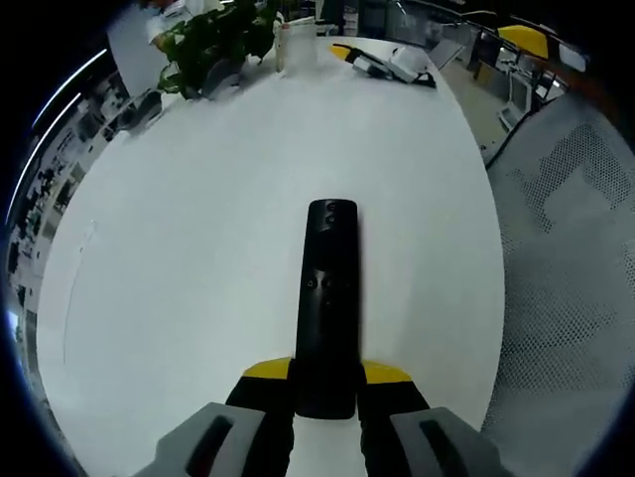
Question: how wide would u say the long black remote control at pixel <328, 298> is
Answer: 1.4 inches.

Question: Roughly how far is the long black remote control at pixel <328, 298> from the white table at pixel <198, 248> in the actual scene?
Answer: 4.9 inches.

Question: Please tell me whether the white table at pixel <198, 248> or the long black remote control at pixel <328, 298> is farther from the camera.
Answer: The white table.

